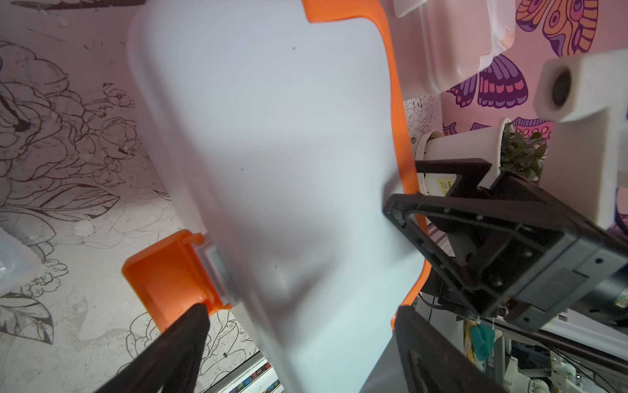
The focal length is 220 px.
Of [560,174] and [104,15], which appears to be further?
[104,15]

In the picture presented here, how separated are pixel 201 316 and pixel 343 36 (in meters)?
0.131

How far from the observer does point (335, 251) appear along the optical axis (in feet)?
0.359

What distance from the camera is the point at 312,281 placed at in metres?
0.103

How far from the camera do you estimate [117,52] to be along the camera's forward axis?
0.180 meters

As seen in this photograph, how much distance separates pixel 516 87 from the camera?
0.498 meters

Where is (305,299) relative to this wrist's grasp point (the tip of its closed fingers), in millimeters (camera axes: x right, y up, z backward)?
(1, 4, -7)

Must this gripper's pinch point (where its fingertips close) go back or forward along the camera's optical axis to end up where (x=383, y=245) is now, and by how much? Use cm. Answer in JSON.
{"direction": "forward", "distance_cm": 4.3}

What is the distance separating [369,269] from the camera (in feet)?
0.419

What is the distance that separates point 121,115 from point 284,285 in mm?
193

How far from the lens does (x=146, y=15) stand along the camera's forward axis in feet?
0.211

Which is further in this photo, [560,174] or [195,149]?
[560,174]

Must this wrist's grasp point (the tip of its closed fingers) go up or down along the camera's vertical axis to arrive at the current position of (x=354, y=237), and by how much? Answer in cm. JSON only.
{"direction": "up", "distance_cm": 2.8}

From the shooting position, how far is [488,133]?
40.8 cm

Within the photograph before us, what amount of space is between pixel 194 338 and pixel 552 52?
733 millimetres

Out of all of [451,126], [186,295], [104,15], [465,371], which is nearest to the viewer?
[465,371]

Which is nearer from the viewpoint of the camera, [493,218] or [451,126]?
[493,218]

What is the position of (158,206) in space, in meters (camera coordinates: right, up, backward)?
(-0.130, -0.012, -0.198)

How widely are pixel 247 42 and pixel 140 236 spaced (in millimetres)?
187

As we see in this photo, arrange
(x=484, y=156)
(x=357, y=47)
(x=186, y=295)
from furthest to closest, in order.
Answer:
(x=484, y=156)
(x=357, y=47)
(x=186, y=295)

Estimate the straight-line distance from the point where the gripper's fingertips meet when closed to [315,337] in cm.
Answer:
2.3

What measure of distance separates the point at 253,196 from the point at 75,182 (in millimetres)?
176

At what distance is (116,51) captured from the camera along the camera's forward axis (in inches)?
7.05

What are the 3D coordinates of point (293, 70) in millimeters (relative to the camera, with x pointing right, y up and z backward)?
(-4, 45, -87)

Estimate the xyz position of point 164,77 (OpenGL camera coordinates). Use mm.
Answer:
(-41, 32, -65)

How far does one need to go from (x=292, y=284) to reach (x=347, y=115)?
0.080m

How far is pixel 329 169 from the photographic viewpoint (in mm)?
102
